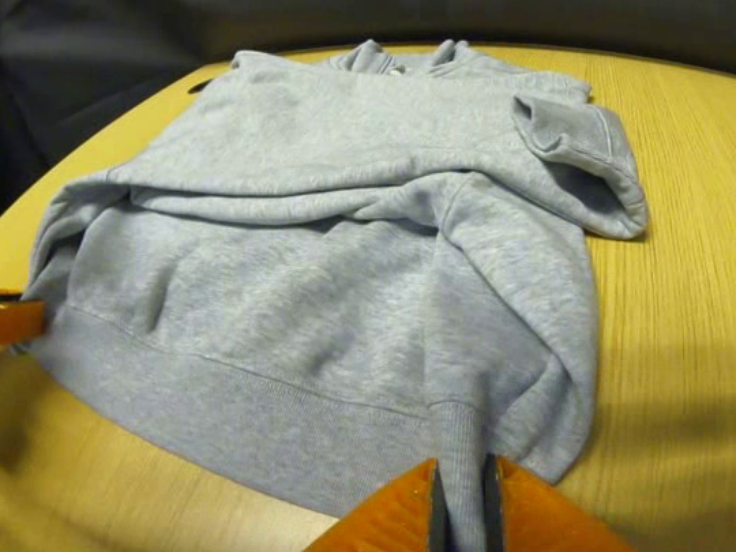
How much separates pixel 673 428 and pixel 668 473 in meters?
0.021

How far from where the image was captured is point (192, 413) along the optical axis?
0.174 meters

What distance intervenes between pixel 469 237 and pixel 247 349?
11.7 cm

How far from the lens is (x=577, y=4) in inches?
15.70

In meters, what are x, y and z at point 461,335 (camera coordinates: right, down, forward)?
(0.035, 0.026, 0.163)

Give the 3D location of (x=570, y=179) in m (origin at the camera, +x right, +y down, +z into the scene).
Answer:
(0.101, -0.057, 0.201)

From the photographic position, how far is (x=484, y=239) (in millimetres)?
195

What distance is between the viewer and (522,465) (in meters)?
0.130

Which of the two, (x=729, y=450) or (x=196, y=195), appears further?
(x=196, y=195)

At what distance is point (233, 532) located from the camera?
13.4 centimetres

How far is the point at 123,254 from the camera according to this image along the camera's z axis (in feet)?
0.859

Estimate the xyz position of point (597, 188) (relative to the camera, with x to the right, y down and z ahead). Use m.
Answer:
(0.116, -0.053, 0.200)

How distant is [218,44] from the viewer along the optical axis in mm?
604

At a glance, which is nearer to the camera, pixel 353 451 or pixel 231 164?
pixel 353 451

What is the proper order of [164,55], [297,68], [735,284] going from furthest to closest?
[164,55] > [297,68] > [735,284]

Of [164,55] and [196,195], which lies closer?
[196,195]

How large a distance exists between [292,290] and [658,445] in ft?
0.560

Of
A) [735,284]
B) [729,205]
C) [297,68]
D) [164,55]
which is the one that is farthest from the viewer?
[164,55]

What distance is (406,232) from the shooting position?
223 mm

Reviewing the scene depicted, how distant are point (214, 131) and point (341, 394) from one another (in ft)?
0.838

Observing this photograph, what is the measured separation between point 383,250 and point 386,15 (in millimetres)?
478

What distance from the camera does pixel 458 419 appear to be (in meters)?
0.134

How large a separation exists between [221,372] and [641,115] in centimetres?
37.2
